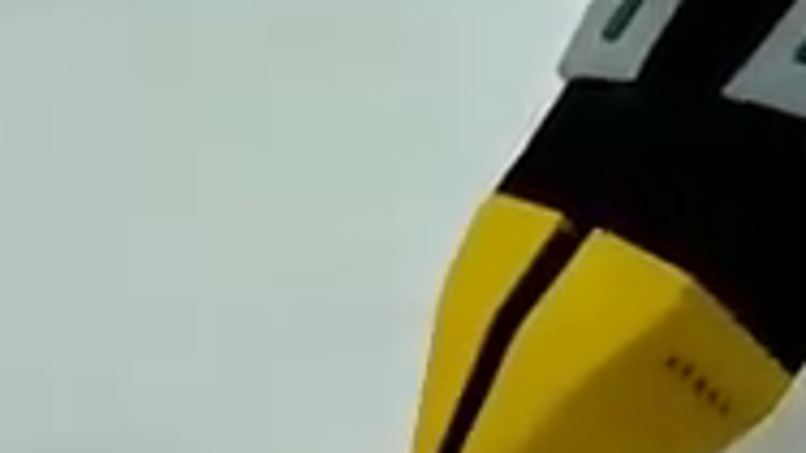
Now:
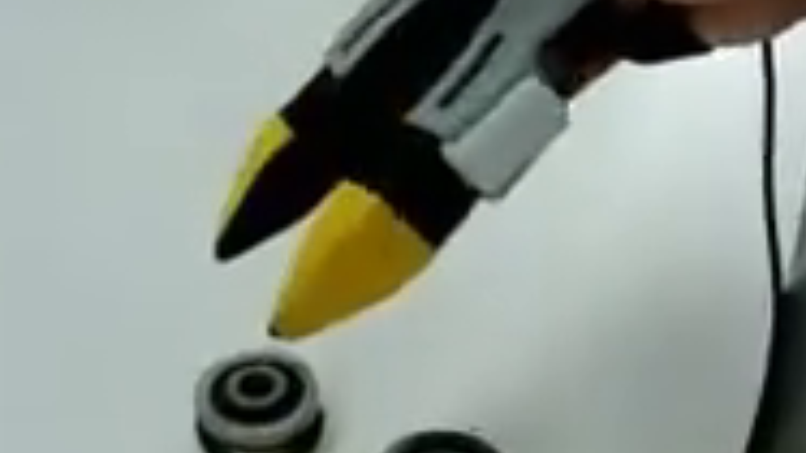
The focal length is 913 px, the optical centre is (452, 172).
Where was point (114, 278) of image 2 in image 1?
[92, 367]
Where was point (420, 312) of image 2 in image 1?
hidden
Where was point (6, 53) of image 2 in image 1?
out of view
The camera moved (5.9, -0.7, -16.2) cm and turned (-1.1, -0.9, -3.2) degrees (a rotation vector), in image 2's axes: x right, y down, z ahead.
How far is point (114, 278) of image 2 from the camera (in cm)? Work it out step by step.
In image 1: (92, 367)
Lens distortion: too large to triangulate
Depth by eye ~ 36.5 cm
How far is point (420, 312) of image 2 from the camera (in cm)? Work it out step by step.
In image 1: hidden, so can't triangulate
Depth by eye ~ 35.4 cm
